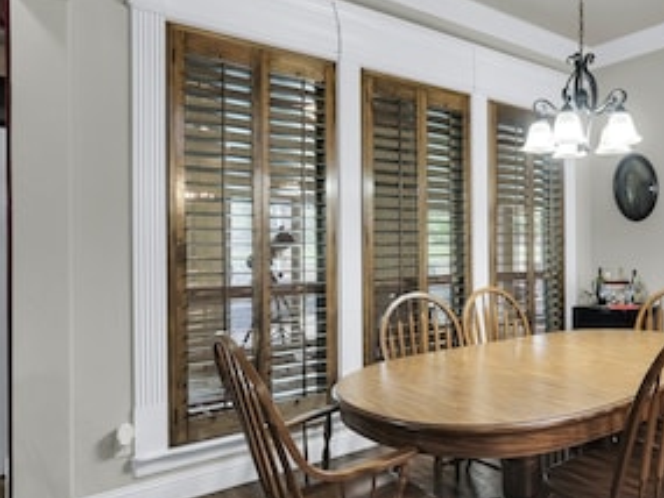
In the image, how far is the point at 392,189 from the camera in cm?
346

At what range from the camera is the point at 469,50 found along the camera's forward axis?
374 cm

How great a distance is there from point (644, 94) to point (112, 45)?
11.4 feet

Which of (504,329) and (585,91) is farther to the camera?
(504,329)

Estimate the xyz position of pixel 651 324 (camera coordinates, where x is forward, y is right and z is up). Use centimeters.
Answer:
(306, 186, -45)

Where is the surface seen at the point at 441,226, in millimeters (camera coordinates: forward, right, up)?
(3675, 725, 143)

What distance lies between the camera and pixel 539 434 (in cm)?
154

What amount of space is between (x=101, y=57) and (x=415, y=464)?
2.47m

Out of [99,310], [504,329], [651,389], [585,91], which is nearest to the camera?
[651,389]

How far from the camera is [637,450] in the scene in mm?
1949

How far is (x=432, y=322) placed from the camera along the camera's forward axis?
10.4 ft

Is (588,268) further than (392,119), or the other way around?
(588,268)

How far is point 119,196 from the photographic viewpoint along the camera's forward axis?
2.82 meters

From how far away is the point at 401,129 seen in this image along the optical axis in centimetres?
350

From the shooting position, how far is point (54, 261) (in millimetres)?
2649

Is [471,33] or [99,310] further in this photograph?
[471,33]

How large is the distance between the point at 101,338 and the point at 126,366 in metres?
0.16

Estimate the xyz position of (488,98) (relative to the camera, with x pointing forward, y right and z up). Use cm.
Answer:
(386, 109, 104)

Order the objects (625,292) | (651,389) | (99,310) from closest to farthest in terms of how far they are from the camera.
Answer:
(651,389) → (99,310) → (625,292)

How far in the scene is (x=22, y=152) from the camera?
8.53 feet

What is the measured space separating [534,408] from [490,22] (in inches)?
120

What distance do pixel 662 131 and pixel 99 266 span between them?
3.66 m

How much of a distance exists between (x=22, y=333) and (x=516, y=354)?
1.95 m
